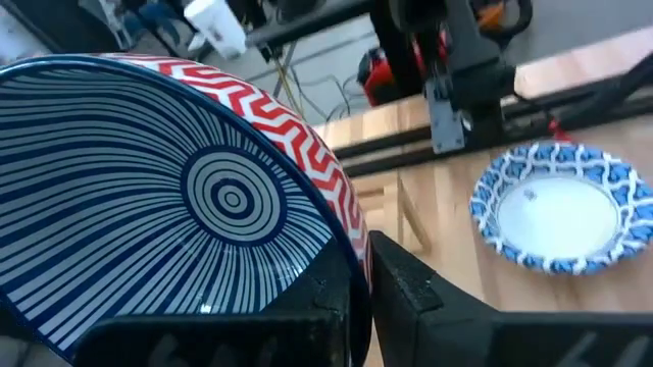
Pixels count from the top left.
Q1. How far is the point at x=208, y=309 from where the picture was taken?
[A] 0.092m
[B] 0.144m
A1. [B]

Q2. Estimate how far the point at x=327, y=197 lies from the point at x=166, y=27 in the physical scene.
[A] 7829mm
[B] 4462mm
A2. [B]

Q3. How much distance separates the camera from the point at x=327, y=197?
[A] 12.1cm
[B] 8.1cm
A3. [B]

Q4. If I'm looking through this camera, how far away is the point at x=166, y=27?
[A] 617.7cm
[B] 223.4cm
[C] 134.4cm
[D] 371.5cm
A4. [D]

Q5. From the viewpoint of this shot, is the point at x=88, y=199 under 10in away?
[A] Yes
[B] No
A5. [A]

